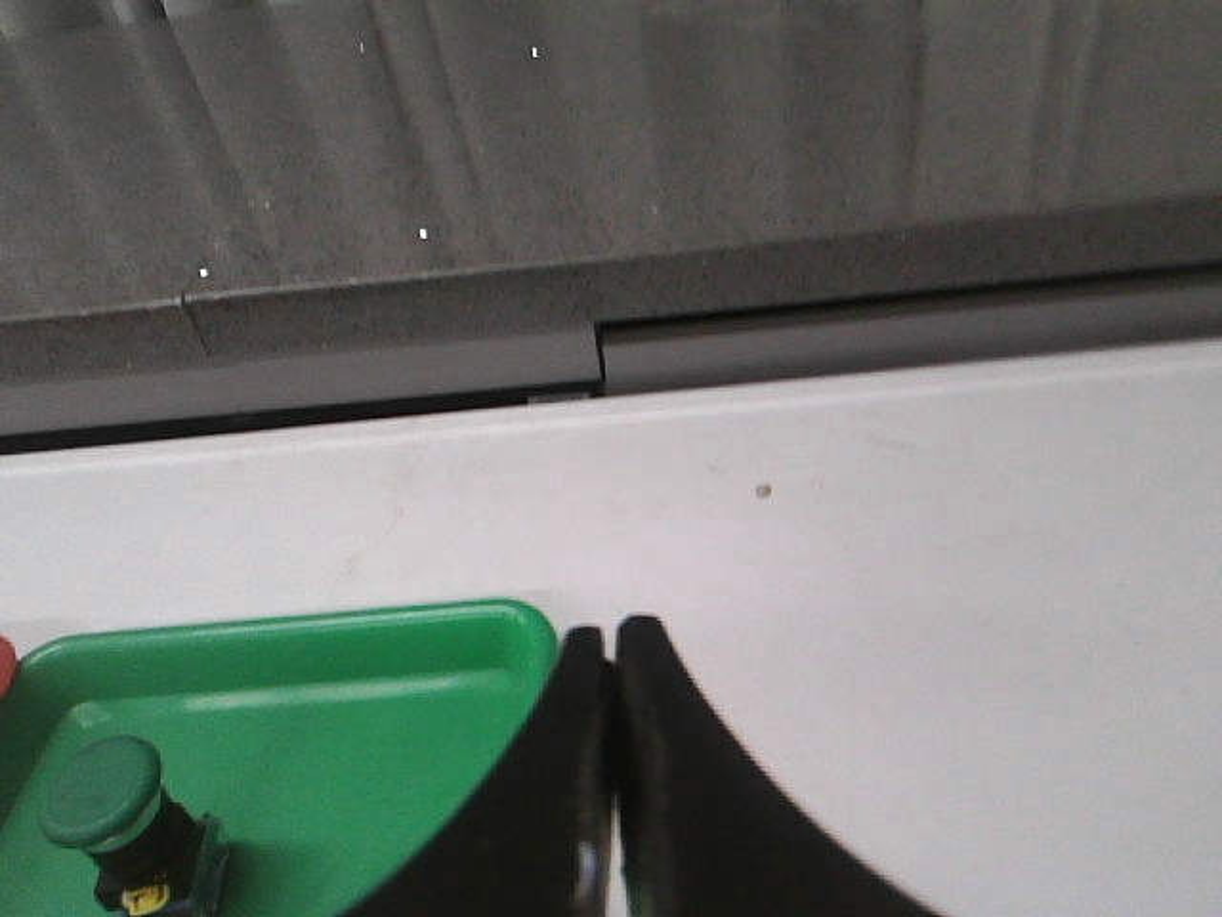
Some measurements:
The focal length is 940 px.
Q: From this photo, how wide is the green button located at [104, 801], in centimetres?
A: 3.5 centimetres.
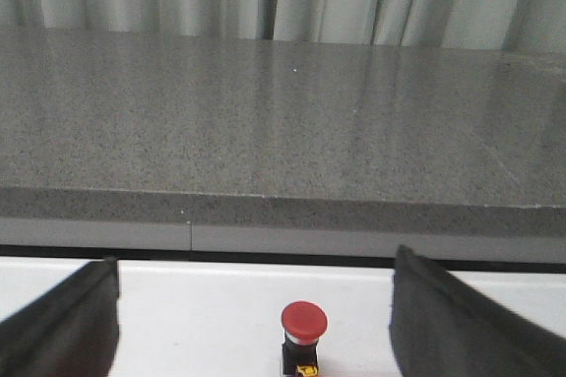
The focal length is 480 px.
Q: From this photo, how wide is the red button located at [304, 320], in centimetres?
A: 3.7 centimetres.
